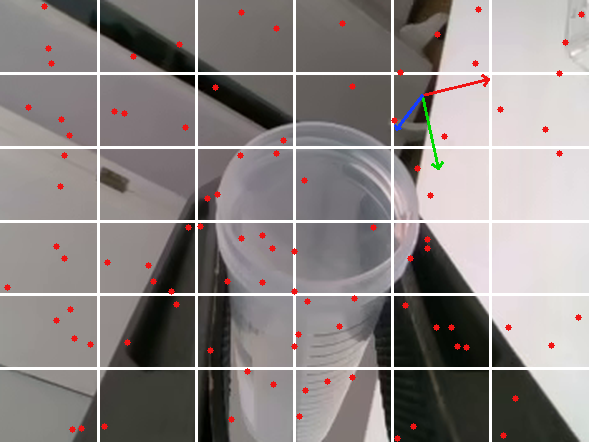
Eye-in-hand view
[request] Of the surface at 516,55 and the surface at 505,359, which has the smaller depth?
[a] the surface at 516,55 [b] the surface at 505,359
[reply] b
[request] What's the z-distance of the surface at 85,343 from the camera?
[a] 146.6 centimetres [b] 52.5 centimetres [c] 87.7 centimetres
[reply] c
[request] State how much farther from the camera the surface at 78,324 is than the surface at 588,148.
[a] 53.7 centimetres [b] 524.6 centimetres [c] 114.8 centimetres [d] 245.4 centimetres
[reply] a
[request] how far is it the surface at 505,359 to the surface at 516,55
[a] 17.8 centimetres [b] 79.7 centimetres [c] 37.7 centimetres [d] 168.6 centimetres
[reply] c
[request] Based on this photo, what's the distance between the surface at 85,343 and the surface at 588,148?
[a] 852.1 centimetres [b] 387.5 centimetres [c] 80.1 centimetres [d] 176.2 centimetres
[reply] c
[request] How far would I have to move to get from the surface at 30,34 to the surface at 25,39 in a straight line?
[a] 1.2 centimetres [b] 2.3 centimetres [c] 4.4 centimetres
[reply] a
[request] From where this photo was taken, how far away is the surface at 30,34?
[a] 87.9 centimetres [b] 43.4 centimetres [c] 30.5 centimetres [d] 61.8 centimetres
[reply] a
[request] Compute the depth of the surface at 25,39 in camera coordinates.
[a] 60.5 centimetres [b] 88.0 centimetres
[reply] b
